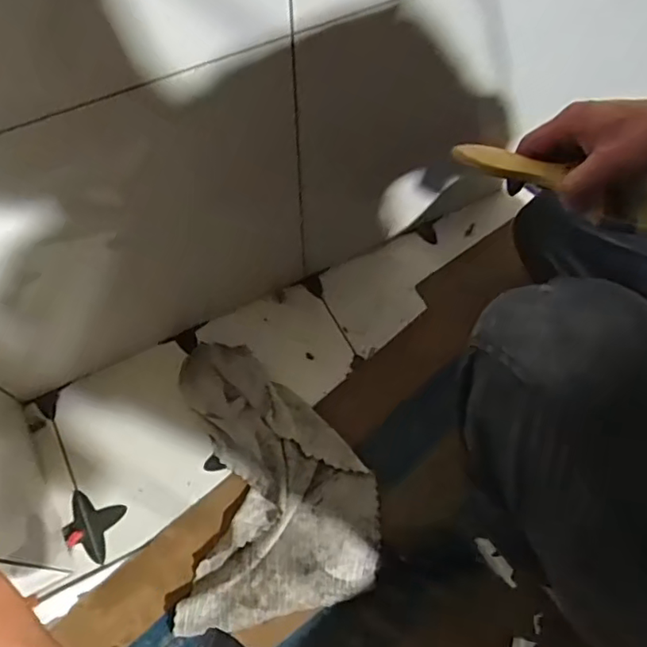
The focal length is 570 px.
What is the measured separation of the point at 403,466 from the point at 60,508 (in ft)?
1.427

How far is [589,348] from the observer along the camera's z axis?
312mm

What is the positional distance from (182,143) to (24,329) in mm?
318

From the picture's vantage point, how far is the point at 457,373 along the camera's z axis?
2.522 feet

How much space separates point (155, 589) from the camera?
667 millimetres

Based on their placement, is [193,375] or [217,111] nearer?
[217,111]

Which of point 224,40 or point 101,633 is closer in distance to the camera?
point 224,40

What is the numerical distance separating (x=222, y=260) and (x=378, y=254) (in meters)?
0.248

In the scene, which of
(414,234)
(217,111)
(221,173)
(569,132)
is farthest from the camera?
(414,234)

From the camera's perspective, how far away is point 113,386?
770 mm

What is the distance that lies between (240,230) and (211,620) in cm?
45.9

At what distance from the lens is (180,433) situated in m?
0.757

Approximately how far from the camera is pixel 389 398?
0.786 meters

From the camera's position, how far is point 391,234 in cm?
86.0

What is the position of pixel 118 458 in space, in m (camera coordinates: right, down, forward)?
(-0.261, 0.172, 0.725)

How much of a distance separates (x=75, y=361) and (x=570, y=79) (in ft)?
2.904

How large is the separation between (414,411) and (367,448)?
0.082 m

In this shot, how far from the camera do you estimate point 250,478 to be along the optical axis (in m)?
0.718

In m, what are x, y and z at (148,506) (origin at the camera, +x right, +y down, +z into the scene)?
(-0.216, 0.227, 0.702)

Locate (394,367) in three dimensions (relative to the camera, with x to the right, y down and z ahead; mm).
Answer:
(98, 62, 785)

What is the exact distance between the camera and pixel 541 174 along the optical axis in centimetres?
49.1

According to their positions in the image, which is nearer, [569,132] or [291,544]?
[569,132]

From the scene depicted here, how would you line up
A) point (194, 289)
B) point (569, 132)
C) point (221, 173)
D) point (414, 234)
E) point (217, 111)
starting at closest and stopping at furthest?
point (569, 132) → point (217, 111) → point (221, 173) → point (194, 289) → point (414, 234)
